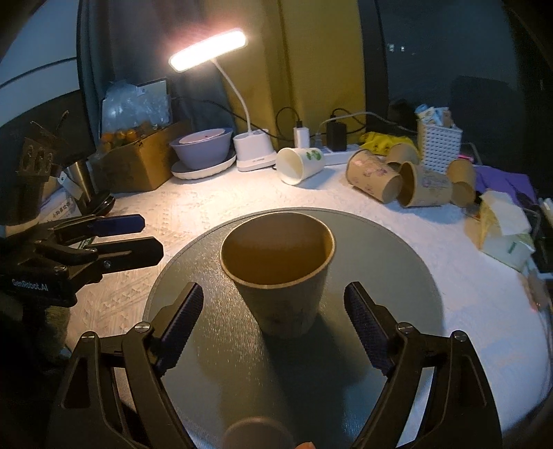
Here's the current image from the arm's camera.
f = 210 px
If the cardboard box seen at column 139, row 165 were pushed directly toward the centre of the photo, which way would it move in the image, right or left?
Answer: right
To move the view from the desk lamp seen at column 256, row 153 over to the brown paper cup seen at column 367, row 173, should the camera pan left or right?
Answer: right
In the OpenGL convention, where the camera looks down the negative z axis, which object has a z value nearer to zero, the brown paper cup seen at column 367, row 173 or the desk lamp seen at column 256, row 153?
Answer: the brown paper cup
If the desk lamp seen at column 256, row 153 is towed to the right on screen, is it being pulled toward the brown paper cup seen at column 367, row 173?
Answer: yes
